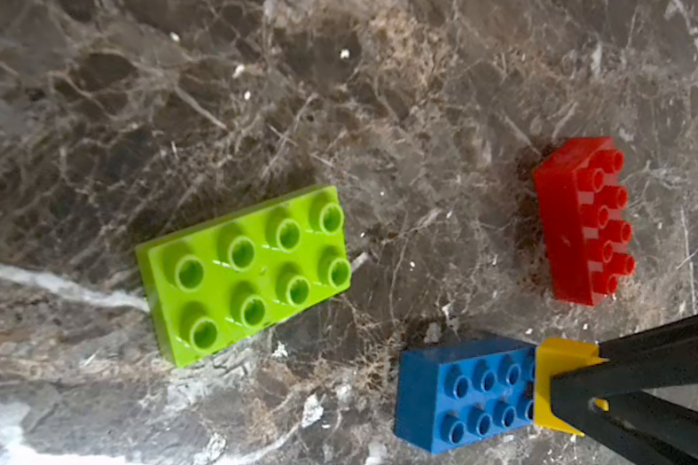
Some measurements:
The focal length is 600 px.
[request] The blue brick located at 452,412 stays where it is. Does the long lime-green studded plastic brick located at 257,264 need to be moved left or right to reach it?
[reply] right
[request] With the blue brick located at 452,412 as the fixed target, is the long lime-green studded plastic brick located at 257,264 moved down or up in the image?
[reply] down
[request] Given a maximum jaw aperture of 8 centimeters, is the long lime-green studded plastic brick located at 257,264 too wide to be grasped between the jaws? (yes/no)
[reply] no
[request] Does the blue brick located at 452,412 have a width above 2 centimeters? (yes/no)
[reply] yes
